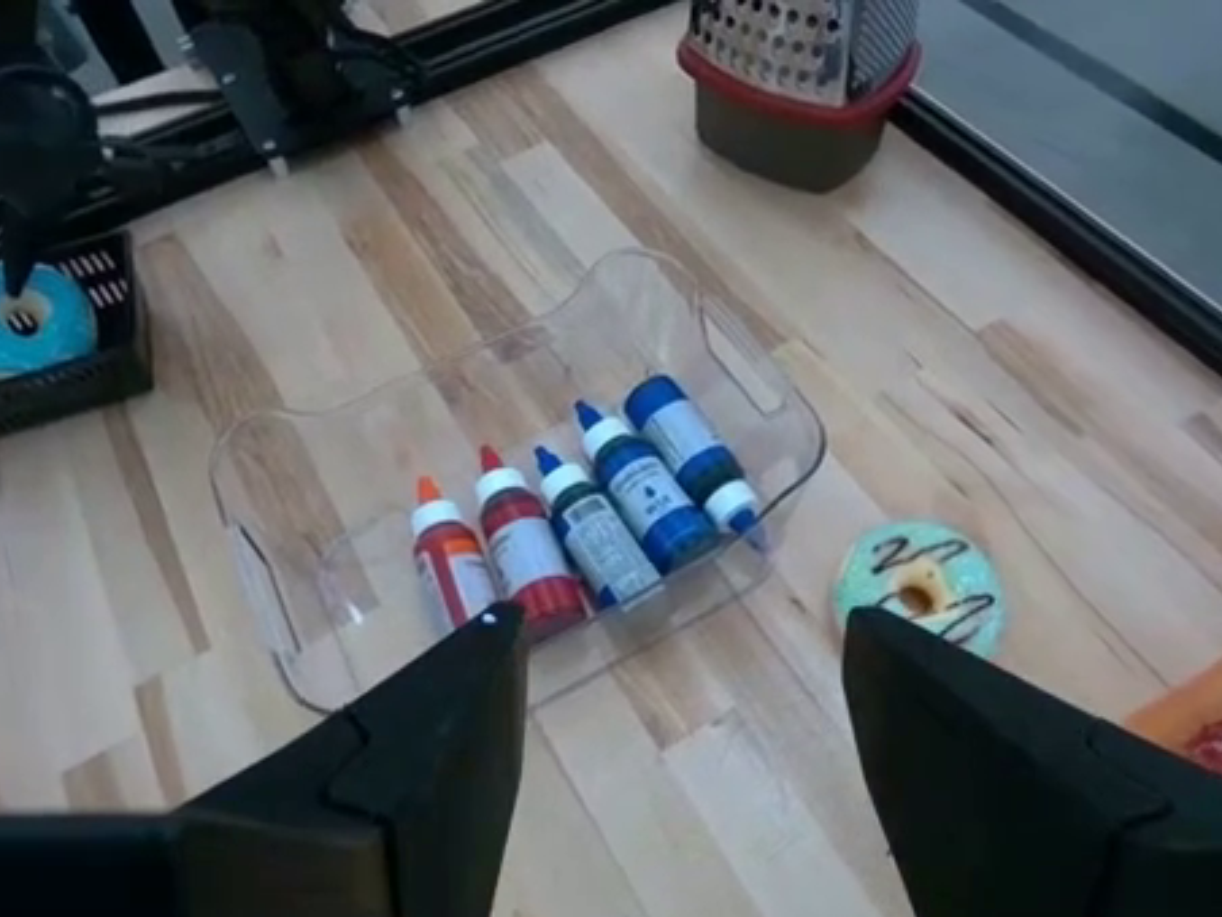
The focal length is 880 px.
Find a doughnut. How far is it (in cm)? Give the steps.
Position in the image: (915, 572)
Opposite edges: (842, 567), (1001, 598)
Apparent size = √((1001 - 842)² + (598 - 567)²) = 162 px
Actual size ≈ 7.8 cm
Depth = focal length × actual size / apparent size = 880 × 7.8 / 162 = 42.4 cm
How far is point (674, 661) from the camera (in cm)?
45.5
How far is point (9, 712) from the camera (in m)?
0.46
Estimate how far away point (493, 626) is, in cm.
9.8
